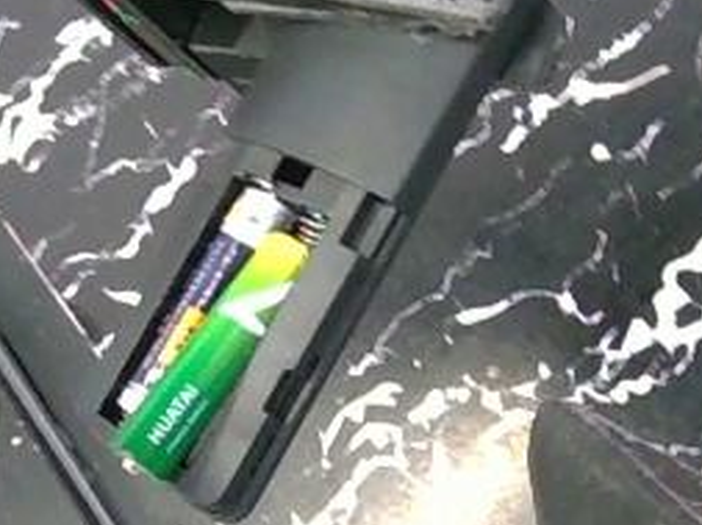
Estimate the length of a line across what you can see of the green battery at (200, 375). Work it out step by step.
True span: about 4.3 cm
Endpoints: (138, 465), (296, 237)
Apparent span = sqrt((296 - 138)^2 + (465 - 237)^2) = 277 px
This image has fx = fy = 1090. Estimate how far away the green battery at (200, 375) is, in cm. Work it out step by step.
Distance = focal length * true span / apparent span = 1090 * 4.3 / 277 = 16.9 cm
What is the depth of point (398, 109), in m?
0.169
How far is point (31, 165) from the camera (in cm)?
51.7
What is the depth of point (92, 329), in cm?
46.6
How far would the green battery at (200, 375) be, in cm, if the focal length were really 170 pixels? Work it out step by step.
Distance = focal length * true span / apparent span = 170 * 4.3 / 277 = 2.6 cm
